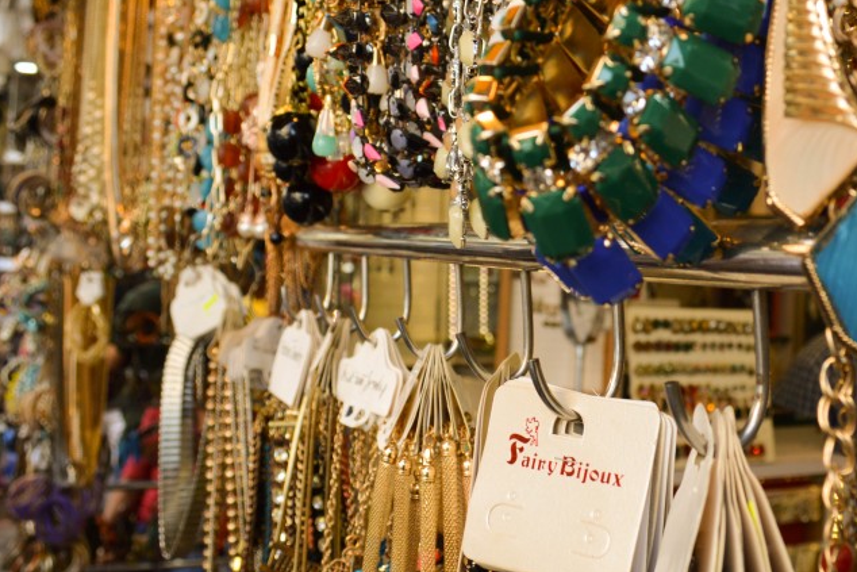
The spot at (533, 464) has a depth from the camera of 41 cm.
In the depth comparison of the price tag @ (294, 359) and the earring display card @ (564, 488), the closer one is the earring display card.
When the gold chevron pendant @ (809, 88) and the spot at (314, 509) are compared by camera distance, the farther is the spot at (314, 509).
